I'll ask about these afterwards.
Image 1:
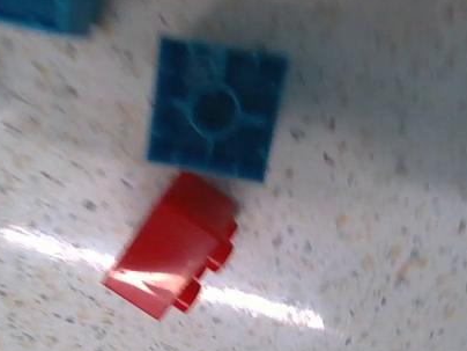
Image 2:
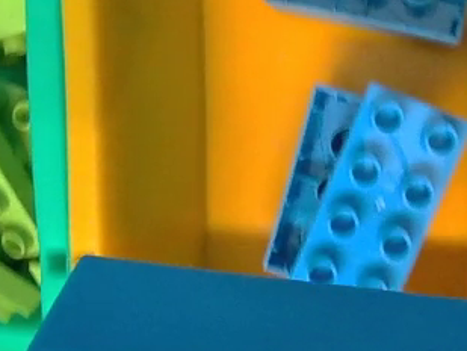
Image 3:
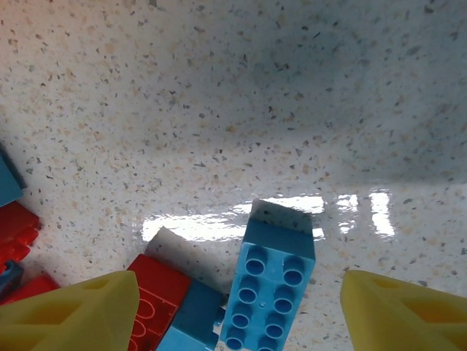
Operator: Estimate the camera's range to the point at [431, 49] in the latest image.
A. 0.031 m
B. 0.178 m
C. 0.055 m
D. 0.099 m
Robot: D.
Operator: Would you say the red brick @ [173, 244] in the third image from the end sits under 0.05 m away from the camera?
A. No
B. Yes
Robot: A.
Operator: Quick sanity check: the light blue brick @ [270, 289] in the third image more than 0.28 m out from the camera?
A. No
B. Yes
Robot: A.
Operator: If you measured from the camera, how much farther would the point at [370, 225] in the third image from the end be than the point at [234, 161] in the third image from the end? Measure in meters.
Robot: 0.023 m
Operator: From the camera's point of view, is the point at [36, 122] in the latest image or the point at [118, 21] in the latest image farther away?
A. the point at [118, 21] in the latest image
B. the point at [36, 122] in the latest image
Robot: B.
